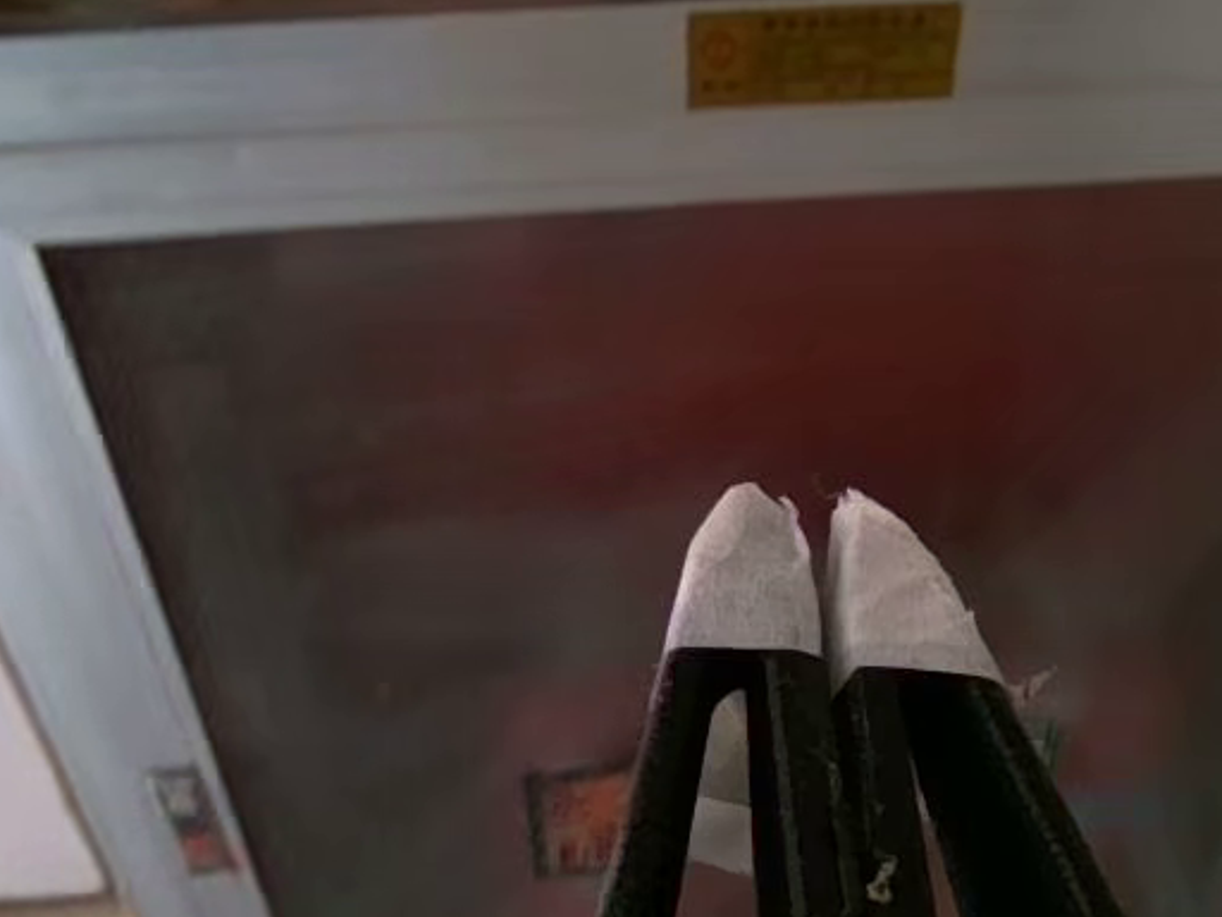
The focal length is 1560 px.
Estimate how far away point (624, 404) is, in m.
0.623
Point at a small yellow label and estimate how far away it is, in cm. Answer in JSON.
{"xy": [838, 53], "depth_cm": 51.9}
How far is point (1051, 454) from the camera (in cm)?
66.1
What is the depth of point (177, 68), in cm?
50.6
